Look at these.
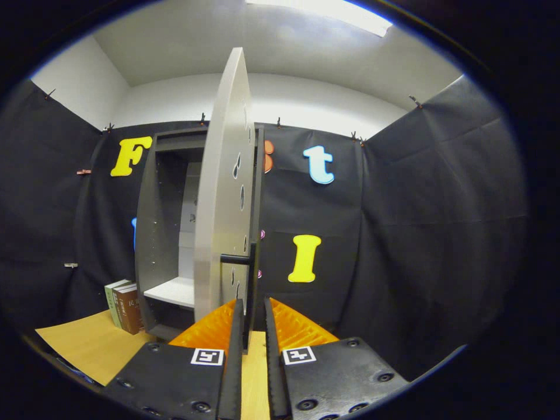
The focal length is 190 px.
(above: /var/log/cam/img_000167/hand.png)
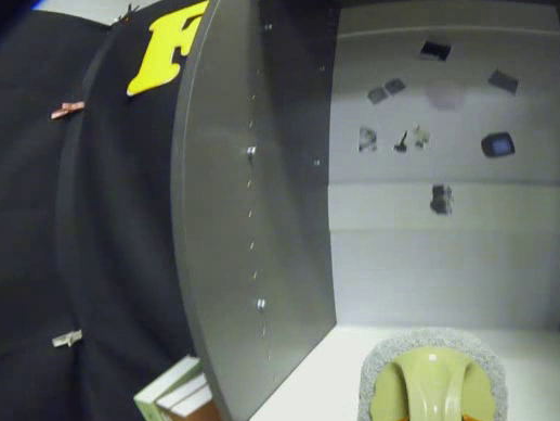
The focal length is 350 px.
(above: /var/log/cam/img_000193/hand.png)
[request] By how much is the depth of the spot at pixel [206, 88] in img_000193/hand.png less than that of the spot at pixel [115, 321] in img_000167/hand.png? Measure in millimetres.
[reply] 166 millimeters
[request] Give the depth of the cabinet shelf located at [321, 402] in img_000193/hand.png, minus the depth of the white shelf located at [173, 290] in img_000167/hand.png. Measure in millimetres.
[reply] -226 millimeters
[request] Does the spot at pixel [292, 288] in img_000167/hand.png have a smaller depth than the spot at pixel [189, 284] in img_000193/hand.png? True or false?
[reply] false
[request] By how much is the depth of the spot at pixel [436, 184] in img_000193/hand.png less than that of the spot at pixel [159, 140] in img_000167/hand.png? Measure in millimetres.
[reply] 100 millimeters
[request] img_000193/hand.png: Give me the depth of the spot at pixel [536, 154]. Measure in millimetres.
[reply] approx. 390 millimeters
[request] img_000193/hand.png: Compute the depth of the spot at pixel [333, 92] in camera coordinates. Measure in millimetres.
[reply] approx. 536 millimeters
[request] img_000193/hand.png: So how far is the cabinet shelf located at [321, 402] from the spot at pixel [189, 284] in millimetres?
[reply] approx. 193 millimeters
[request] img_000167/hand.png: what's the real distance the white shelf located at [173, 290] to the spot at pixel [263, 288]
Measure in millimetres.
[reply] approx. 530 millimeters
